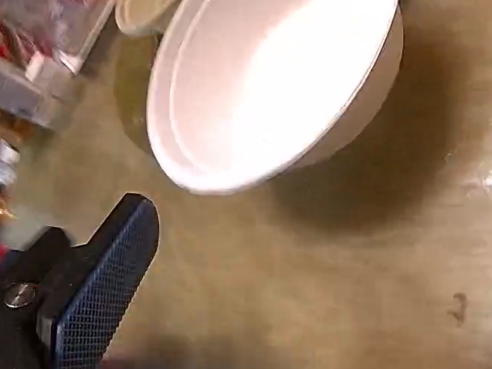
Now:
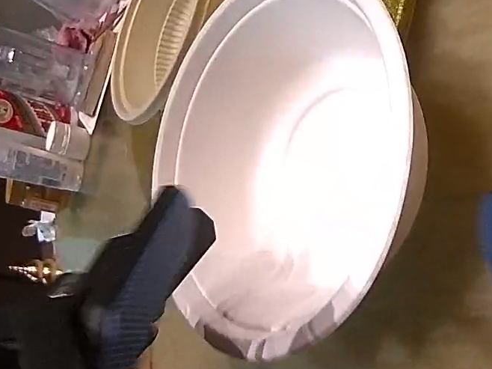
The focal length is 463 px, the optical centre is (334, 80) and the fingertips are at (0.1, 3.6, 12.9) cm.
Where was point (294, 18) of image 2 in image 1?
out of view
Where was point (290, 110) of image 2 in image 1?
[284, 28]
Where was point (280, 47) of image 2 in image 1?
out of view
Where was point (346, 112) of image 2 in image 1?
[334, 30]
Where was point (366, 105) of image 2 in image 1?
[352, 20]
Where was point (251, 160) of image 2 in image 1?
[242, 66]
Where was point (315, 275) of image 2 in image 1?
[265, 158]
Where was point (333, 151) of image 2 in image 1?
[316, 61]
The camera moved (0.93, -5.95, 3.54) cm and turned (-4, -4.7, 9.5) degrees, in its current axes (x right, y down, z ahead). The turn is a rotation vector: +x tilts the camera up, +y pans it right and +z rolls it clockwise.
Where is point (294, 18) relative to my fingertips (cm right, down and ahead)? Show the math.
Same point in image 1: out of view, so can't triangulate
Depth ≈ 19.5 cm
Right of the camera = (x - centre x) × depth / focal length = (294 - 334) × 19.5 / 463 = -1.7 cm
Down from the camera = (y - centre y) × depth / focal length = (18 - 80) × 19.5 / 463 = -2.6 cm
From the fingertips = (right, down, depth) - fingertips = (-1.7, -2.6, 19.5) - (0.1, 3.6, 12.9) = (-1.8, -6.2, 6.6) cm
Between the fingers? no
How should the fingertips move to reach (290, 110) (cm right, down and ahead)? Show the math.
Same point in image 1: (284, 28)
Lens distortion: small
With the camera's turn undone = (284, 28) rotated by (4, 4.7, -9.5) degrees = (311, 1)
Disparity in y = 1 - 110 = -109 px
Pixels from centre = 1 - 80 = -79 px
Depth = (focal length × move down - pixels from centre × move ahead) / disparity = (463 × (-5.95) - (-79) × 3.54) / (-109) = (-2754.85 - (-279.66)) / (-109) = -2475.19 / (-109) = 22.7 cm
Right of the camera = (x - centre x) × depth / focal length = (290 - 334) × 22.7 / 463 = -2.2 cm
Down from the camera = (y - centre y) × depth / focal length = (110 - 80) × 22.7 / 463 = 1.5 cm
From the fingertips = (right, down, depth) - fingertips = (-2.2, 1.5, 22.7) - (0.1, 3.6, 12.9) = (-2.3, -2.1, 9.8) cm
Between the fingers? no
